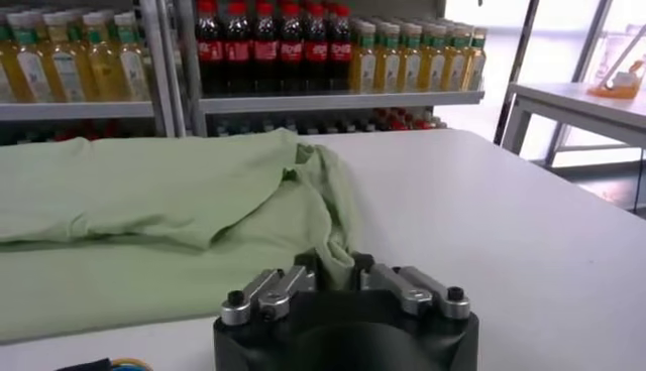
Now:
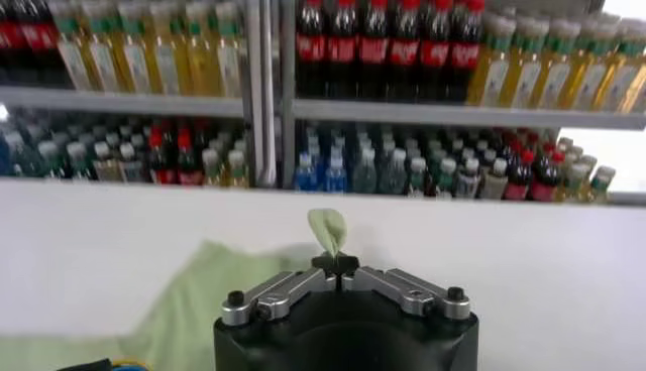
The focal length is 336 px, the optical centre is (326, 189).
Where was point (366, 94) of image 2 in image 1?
[265, 89]
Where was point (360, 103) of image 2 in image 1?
[260, 96]
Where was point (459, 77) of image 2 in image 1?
[339, 69]
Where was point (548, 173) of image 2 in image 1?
hidden
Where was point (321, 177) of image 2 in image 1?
hidden
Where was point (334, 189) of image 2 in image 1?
hidden
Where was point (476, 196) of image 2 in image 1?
hidden
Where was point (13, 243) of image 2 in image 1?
out of view
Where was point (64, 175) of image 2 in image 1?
out of view
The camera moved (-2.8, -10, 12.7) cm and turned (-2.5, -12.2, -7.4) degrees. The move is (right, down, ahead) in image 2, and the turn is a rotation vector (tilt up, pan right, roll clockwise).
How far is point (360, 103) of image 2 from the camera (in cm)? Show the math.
In image 1: (260, 96)
Lens distortion: small
Without the rotation = (260, 96) rotated by (2.5, 12.2, 7.4) degrees = (345, 78)
Shift in y = 78 - 103 = -25 px
Pixels from centre = 78 - 189 = -111 px
Depth = (focal length * move down - pixels from centre * move ahead) / shift = (336 * (-10) - (-111) * 12.7) / (-25) = (-3360 - (-1409.7)) / (-25) = -1950.3 / (-25) = 78.0 cm
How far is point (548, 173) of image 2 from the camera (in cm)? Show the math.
In image 1: hidden, so can't triangulate
Depth ~ 87.2 cm
